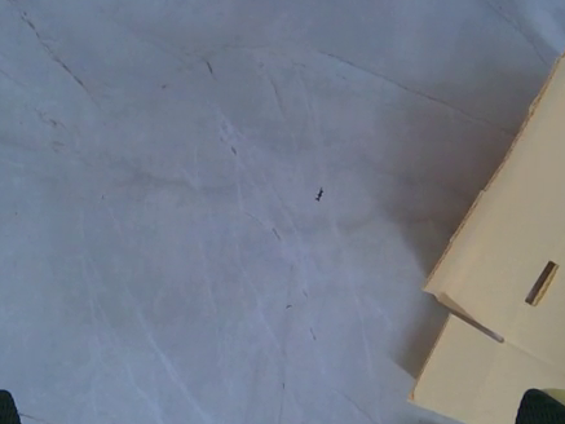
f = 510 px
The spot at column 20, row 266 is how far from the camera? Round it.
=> 15 centimeters from the camera.
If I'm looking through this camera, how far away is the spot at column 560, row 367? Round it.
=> Somewhere near 22 centimeters.
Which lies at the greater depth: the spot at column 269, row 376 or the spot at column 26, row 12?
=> The spot at column 269, row 376.
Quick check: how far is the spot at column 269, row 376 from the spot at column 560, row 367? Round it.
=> That's roughly 14 centimeters.
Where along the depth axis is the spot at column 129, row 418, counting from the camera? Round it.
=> Approximately 16 centimeters.
